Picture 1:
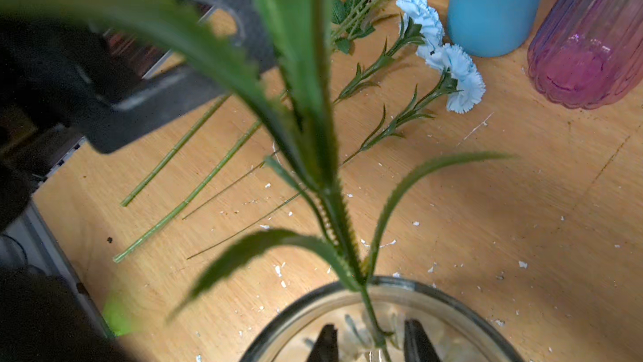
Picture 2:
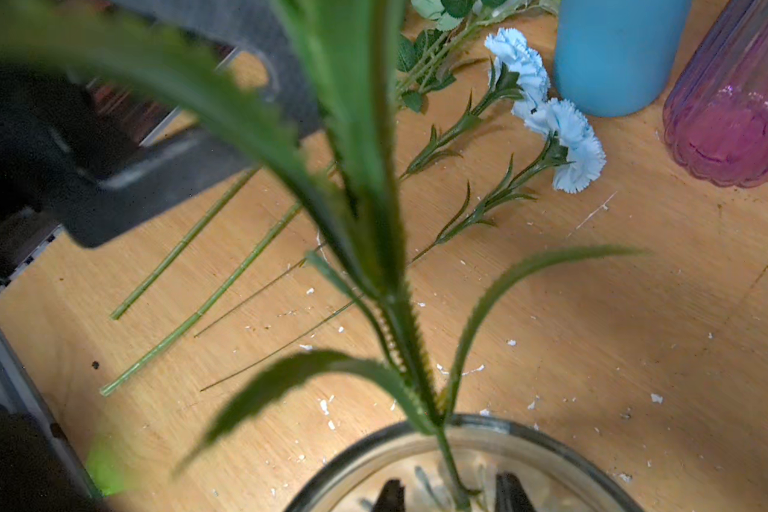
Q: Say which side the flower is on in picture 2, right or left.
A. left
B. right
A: B. right
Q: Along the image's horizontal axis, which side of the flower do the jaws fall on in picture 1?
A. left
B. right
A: A. left
